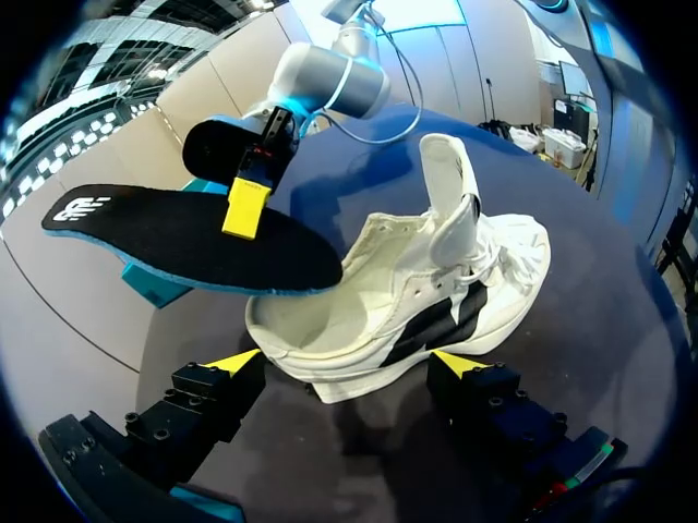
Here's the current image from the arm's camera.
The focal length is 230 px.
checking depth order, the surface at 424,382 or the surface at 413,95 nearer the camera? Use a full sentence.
Of the two, the surface at 424,382 and the surface at 413,95, the one nearest the camera is the surface at 424,382.

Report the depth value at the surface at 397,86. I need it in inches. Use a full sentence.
From where the picture was taken, the surface at 397,86 is about 61.6 inches away.

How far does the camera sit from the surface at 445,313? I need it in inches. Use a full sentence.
The distance between the camera and the surface at 445,313 comes out to 5.7 inches.

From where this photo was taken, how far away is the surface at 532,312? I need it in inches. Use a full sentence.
The distance from the camera to the surface at 532,312 is 6.8 inches.

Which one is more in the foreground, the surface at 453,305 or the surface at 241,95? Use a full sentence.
Depth-wise, of the surface at 453,305 and the surface at 241,95, the nearer is the surface at 453,305.

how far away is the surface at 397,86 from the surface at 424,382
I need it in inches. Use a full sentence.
The distance separating the surface at 424,382 and the surface at 397,86 is roughly 88.3 inches.

